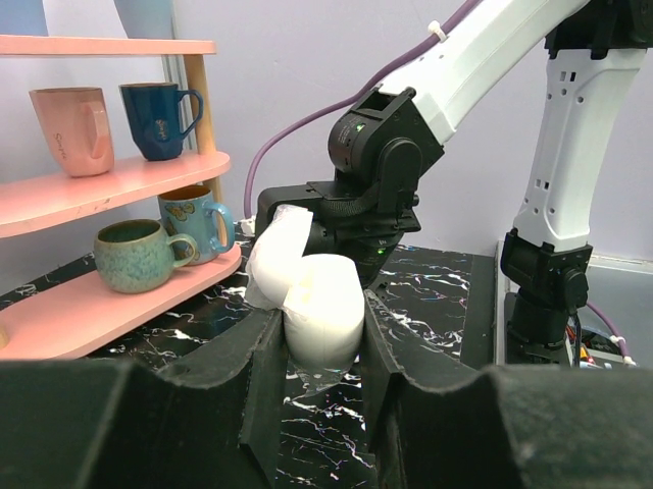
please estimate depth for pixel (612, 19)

Around 0.315 meters.

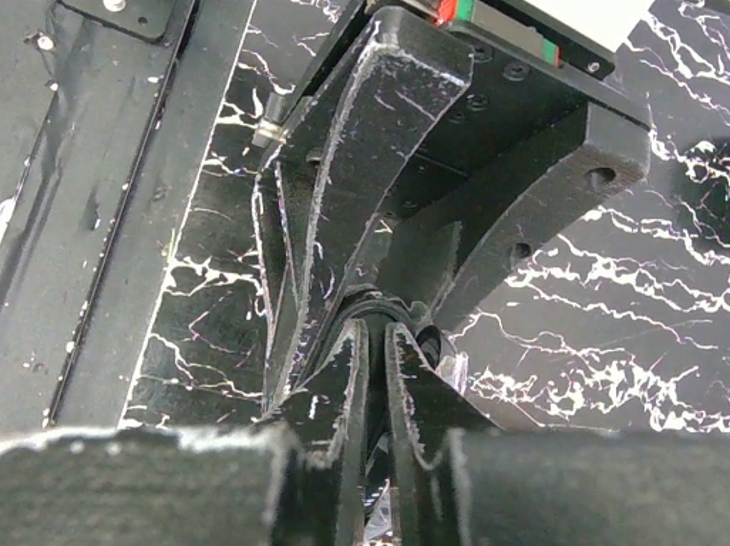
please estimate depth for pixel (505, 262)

Around 0.155 meters.

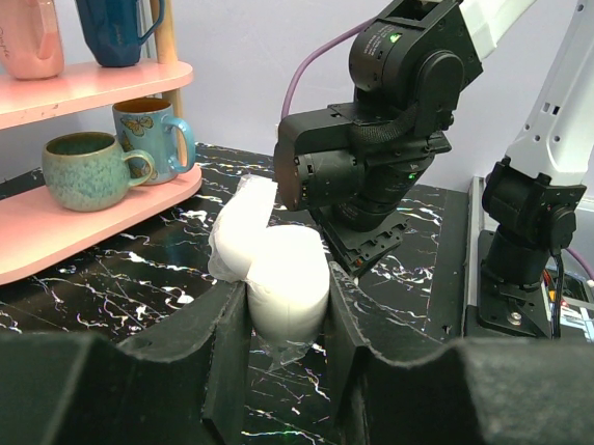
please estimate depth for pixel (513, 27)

Around 0.642 meters.

